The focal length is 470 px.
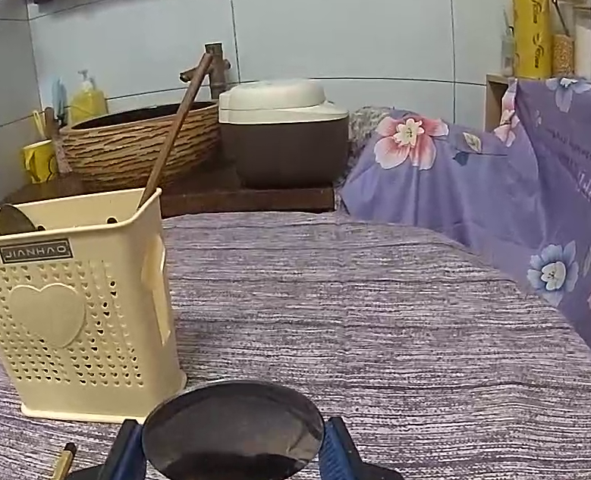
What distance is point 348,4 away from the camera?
3.726 feet

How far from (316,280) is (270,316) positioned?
0.082 m

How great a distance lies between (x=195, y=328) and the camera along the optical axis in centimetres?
41.8

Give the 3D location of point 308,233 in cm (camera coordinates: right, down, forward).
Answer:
(1.7, -0.9, 61.3)

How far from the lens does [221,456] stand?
0.323 ft

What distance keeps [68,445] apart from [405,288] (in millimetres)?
345

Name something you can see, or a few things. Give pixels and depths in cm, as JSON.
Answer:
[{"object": "cream perforated plastic utensil basket", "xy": [73, 319], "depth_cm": 26.5}, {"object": "dark spoon", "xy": [232, 444], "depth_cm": 10.2}, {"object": "purple-grey streaked tabletop", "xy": [384, 338], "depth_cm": 39.2}]

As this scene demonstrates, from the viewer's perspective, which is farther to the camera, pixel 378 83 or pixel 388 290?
pixel 378 83

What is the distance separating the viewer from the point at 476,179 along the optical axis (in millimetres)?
804

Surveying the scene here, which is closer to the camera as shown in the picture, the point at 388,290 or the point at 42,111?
the point at 388,290

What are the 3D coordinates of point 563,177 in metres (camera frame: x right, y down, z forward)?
(0.546, -0.145, 0.834)

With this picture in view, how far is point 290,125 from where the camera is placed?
0.768m

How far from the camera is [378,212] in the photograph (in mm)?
814

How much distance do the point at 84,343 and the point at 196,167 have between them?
0.711 meters

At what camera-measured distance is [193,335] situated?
0.406 metres

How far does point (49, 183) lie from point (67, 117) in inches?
8.63

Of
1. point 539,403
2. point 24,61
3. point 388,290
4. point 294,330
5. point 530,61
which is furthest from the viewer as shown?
point 24,61

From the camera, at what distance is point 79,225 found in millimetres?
308
